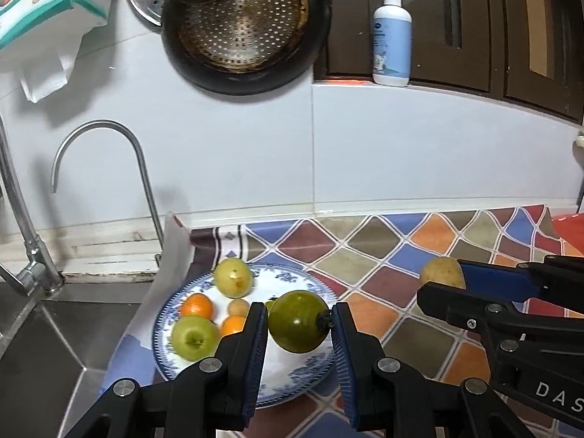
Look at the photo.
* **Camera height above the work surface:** 24.8 cm
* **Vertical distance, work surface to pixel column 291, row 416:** 0.0 cm
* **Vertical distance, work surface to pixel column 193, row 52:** 30.1 cm
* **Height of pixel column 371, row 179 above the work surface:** 9.4 cm
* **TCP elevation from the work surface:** 15.2 cm
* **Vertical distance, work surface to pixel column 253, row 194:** 8.0 cm
